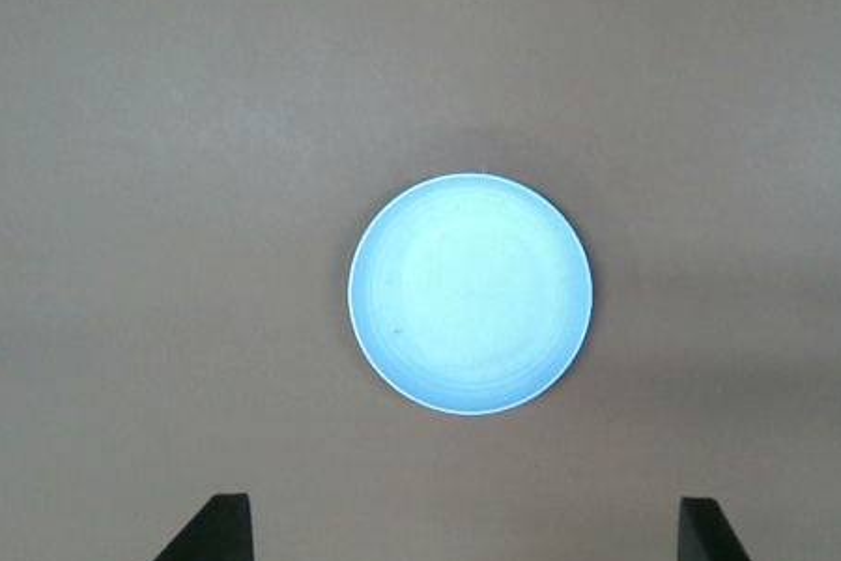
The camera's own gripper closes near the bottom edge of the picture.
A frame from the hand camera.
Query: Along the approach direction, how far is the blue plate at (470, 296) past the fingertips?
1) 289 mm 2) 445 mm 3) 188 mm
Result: 2
